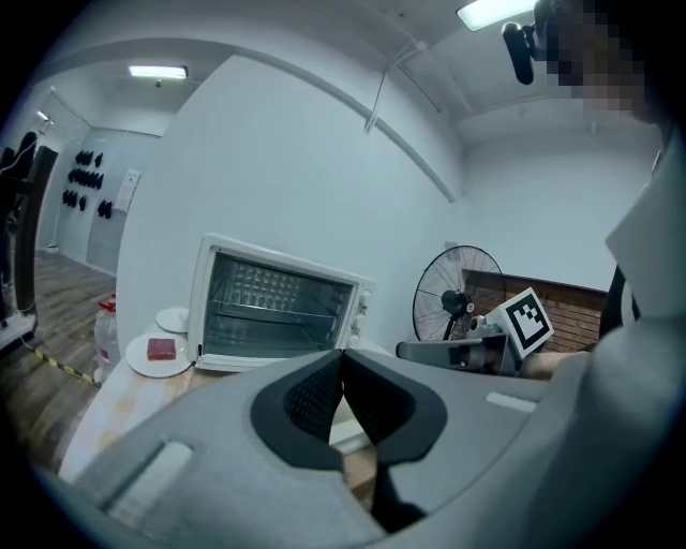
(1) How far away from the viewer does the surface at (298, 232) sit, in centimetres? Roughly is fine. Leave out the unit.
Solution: 80
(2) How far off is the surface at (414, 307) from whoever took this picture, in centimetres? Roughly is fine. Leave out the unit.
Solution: 93
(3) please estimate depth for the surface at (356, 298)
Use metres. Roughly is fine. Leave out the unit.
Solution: 0.42
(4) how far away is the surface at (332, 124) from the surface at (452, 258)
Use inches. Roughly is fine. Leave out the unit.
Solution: 46
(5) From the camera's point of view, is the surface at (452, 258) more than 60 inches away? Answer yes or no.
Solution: No
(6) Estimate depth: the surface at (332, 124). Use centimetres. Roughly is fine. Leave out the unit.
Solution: 79
